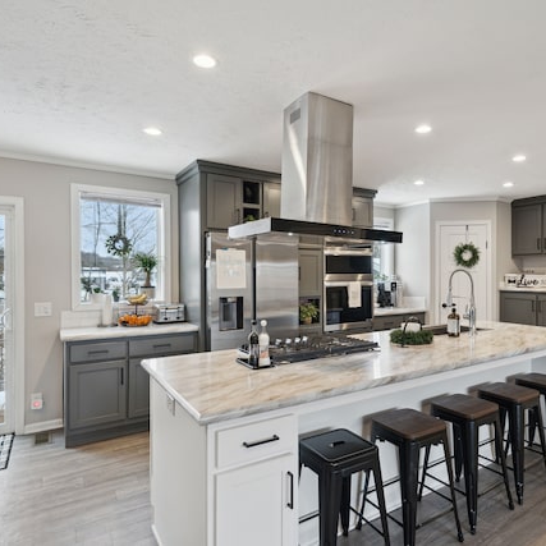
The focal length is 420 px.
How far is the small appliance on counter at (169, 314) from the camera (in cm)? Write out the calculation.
Edges: (153, 313), (185, 313)
True size: about 31.5 cm
Apparent size = 185 - 153 = 32 px
Depth = focal length * true size / apparent size = 420 * 31.5 / 32 = 413.4 cm
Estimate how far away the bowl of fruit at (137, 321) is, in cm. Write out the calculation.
Edges: (118, 320), (152, 320)
True size: about 31.7 cm
Apparent size = 152 - 118 = 34 px
Depth = focal length * true size / apparent size = 420 * 31.7 / 34 = 391.6 cm
